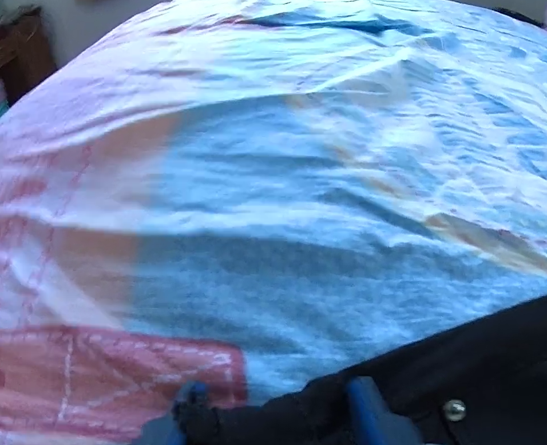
Q1. Can you tell if the surface at (246, 422) is closer to the camera than the surface at (231, 318)?
A1. yes

Q2. Can you tell if the surface at (37, 277) is closer to the camera than the surface at (203, 37)?
A2. yes

Q3. Can you tell if the surface at (482, 292) is closer to the camera than the surface at (133, 138)?
A3. yes

